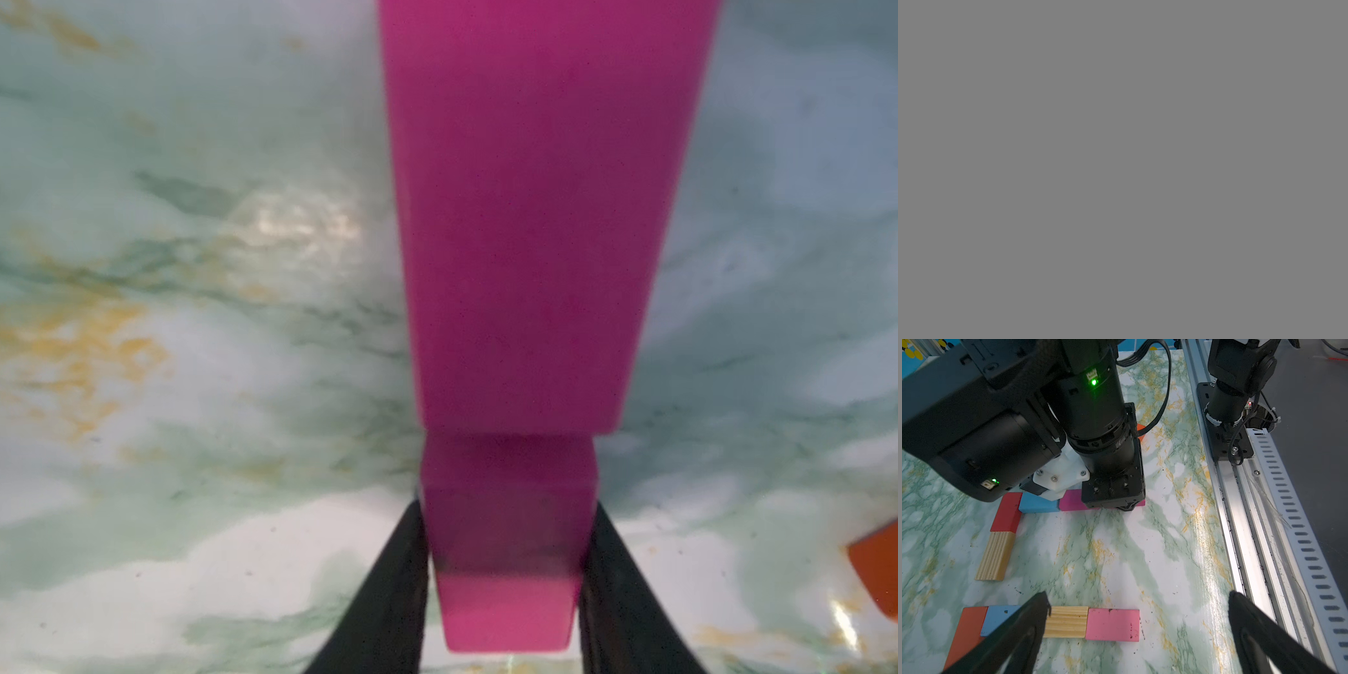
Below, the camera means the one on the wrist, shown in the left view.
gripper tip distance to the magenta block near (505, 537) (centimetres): 2.1
